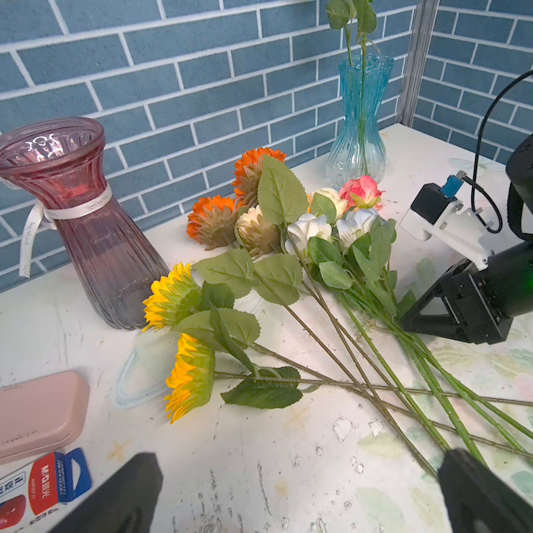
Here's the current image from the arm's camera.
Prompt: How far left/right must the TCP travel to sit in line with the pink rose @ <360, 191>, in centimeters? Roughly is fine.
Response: right: 10 centimeters

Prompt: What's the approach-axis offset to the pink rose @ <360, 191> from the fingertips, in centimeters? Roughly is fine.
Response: ~44 centimeters

